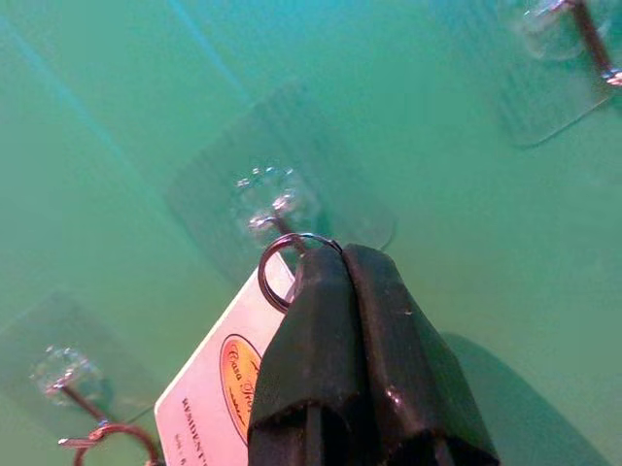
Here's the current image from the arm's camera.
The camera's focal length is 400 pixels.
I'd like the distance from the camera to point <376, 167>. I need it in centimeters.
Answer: roughly 10.3 cm
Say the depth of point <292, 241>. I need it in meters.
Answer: roughly 0.109 m
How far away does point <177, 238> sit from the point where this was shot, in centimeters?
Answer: roughly 11.4 cm
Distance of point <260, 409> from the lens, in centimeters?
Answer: roughly 6.2 cm
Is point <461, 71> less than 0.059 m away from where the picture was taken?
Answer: nope
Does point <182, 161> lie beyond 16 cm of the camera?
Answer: nope
